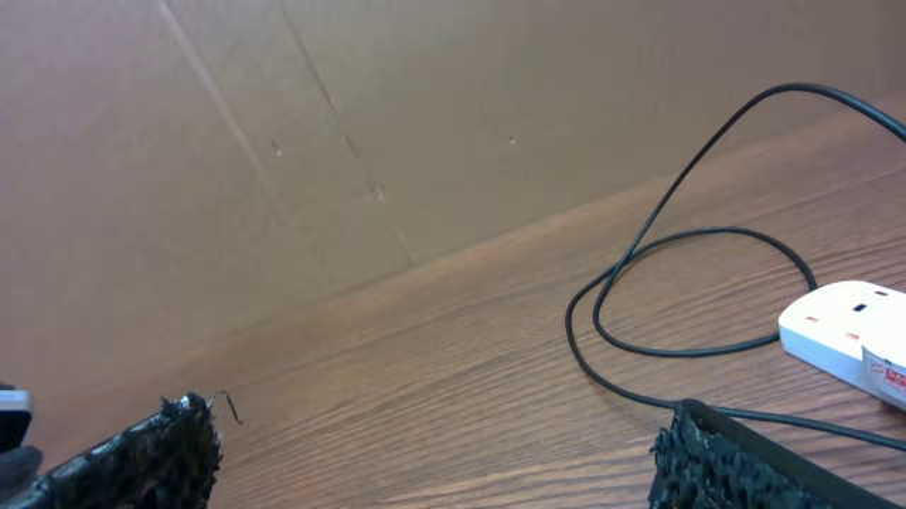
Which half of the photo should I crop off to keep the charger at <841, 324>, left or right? Left.
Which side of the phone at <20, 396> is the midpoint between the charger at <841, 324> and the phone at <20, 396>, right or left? Right.
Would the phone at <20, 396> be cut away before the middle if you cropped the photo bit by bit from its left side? Yes.
